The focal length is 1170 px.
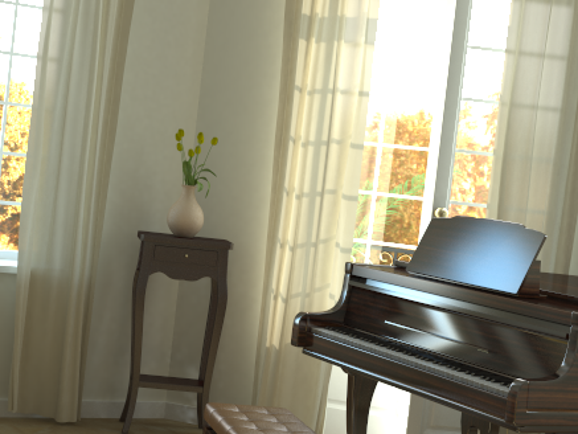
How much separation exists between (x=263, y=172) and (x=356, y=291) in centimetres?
158

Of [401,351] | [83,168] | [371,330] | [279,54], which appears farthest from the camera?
[279,54]

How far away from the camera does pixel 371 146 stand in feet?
23.1

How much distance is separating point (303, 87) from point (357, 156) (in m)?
0.50

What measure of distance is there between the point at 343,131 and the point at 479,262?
6.21 feet

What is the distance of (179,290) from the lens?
7.01m

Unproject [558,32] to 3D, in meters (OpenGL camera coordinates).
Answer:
(1.41, 0.97, -6.32)

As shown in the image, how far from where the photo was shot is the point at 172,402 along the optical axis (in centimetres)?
702

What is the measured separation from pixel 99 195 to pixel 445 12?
2.27m

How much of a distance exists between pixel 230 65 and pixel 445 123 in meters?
1.30

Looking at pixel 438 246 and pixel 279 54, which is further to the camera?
pixel 279 54

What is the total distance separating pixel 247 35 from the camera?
690cm

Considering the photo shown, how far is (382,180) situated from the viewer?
7.04 m

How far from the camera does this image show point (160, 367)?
23.0ft

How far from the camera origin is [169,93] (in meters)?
6.88

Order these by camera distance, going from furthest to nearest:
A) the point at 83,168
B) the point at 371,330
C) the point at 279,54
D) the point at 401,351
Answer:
the point at 279,54 → the point at 83,168 → the point at 371,330 → the point at 401,351

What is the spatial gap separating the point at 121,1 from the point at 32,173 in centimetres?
110

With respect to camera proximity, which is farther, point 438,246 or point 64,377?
point 64,377

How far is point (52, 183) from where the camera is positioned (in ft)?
21.0

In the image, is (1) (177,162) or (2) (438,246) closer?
(2) (438,246)

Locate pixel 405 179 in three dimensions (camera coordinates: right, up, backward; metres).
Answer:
(0.68, 0.22, -7.00)

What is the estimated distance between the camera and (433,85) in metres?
6.96

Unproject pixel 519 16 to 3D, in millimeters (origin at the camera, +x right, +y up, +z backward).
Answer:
(1211, 1064, -6361)
